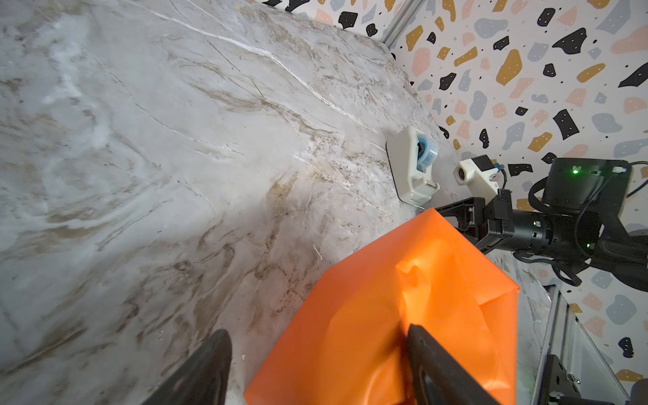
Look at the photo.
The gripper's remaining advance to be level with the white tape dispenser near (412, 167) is 28 cm.
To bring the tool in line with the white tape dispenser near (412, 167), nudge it right.
